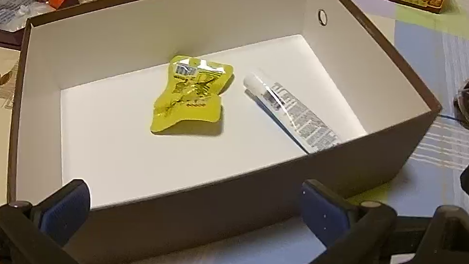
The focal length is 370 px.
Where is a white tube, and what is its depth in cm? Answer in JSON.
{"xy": [298, 121], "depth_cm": 38.0}
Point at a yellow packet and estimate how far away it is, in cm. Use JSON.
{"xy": [195, 81], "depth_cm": 43.3}
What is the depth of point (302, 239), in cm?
30.8
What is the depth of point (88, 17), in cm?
39.0
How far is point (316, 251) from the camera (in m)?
0.300
